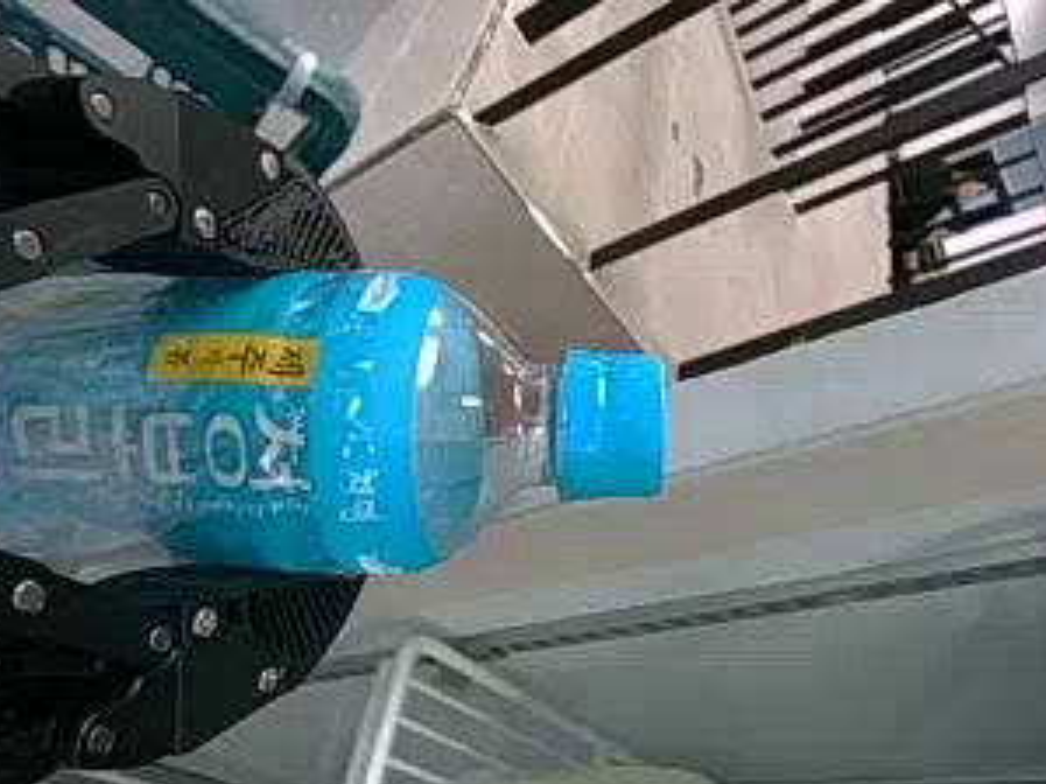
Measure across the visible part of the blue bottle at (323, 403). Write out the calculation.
Physical size: about 6.0 cm
Endpoints: (323, 274), (323, 572)
Apparent size = 572 - 274 = 298 px
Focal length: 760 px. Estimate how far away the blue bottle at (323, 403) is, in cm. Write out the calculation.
Distance = focal length * physical size / apparent size = 760 * 6.0 / 298 = 15.3 cm
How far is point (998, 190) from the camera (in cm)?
438.7
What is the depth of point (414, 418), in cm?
14.4
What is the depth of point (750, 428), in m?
0.24
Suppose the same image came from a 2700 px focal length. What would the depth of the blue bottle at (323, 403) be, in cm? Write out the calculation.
Distance = focal length * physical size / apparent size = 2700 * 6.0 / 298 = 54.4 cm
